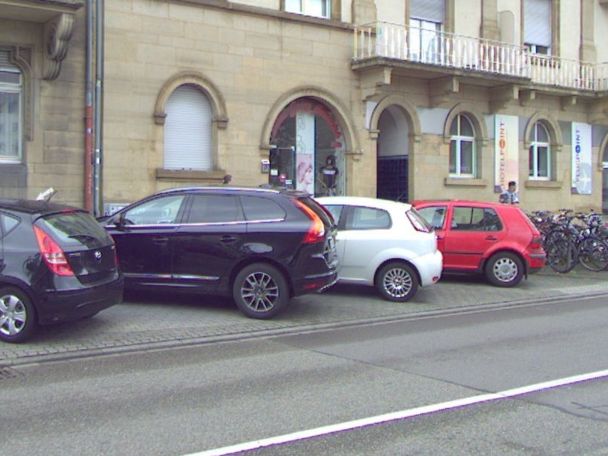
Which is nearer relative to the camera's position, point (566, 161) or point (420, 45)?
point (420, 45)

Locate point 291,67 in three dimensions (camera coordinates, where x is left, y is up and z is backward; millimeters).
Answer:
(326, 3720, -17949)

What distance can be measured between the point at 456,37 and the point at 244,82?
7750 millimetres

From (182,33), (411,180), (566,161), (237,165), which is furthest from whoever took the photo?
(566,161)

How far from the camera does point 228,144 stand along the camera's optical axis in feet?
55.1

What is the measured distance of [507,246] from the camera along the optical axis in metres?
14.1

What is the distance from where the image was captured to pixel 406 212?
11954 millimetres

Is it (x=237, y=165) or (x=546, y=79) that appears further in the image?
(x=546, y=79)

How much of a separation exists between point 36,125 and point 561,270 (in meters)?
10.7

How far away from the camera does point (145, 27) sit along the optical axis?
1521cm

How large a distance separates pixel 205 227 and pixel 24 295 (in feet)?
9.61

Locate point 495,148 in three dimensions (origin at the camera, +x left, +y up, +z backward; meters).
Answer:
(-5.50, 2.29, -23.06)

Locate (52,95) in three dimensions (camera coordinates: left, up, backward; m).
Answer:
(4.95, 2.51, -13.91)

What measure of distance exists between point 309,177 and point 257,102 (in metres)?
4.10

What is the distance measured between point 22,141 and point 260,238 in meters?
6.43

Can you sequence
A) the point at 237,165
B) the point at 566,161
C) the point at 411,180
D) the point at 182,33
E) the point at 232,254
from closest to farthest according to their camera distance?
the point at 232,254 → the point at 182,33 → the point at 237,165 → the point at 411,180 → the point at 566,161

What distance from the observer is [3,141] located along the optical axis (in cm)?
1404

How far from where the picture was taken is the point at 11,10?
13.0 meters

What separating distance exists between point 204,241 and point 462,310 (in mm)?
3753

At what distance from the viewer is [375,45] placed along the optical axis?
65.1ft

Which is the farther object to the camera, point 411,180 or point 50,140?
point 411,180

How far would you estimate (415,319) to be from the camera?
1020 centimetres

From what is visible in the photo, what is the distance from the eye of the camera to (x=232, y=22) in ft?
54.8
